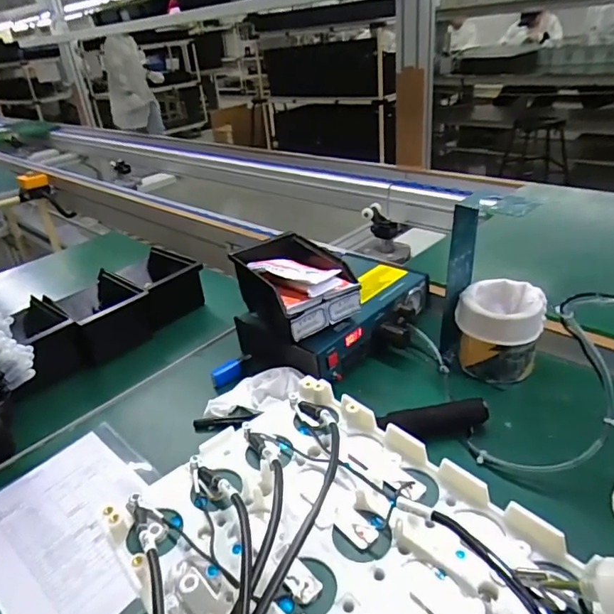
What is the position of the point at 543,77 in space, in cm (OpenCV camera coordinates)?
(120.0, -116.6, 248.3)

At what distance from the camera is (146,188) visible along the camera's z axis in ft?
6.28

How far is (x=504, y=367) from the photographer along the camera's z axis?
1.896 feet

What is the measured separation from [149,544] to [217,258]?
86.4 cm

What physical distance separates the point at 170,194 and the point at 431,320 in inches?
58.38

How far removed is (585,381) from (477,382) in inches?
4.72

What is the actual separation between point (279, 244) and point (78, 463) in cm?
37.7

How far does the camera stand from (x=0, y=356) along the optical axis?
52.8 cm

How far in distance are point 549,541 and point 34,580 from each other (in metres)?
0.42

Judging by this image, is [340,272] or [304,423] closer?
[304,423]

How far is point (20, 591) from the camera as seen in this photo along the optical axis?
426 millimetres

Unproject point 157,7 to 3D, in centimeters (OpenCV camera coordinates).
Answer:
(-41.9, -84.0, 133.6)

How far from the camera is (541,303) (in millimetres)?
564

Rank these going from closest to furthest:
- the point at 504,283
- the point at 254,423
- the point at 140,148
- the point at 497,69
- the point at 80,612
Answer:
1. the point at 254,423
2. the point at 80,612
3. the point at 504,283
4. the point at 140,148
5. the point at 497,69

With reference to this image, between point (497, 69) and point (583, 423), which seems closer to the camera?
point (583, 423)

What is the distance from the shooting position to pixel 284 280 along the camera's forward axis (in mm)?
602

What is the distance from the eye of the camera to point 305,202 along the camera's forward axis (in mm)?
1456

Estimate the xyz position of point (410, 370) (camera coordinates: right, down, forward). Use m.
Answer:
(0.131, 0.080, 0.634)

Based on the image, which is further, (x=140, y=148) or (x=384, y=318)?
(x=140, y=148)

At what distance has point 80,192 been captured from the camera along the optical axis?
58.16 inches

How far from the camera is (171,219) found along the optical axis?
116.2 cm

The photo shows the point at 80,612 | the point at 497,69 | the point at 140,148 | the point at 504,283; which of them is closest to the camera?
the point at 80,612

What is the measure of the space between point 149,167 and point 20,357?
1.54 m
